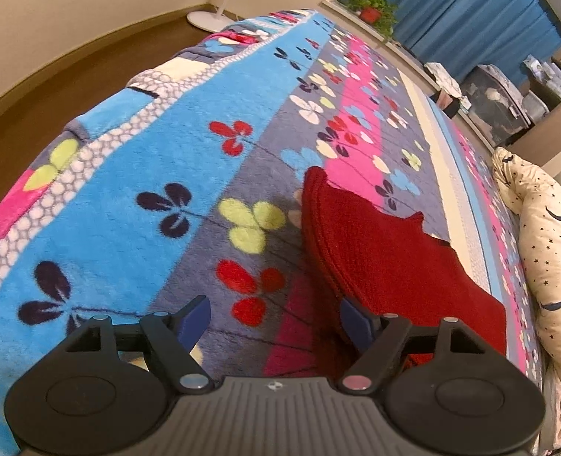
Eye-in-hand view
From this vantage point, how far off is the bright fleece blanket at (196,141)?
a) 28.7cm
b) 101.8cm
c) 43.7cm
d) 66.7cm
a
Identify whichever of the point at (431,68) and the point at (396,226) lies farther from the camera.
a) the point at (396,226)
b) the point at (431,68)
b
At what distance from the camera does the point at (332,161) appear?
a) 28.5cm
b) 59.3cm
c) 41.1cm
c
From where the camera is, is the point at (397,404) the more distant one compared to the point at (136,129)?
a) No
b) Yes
a
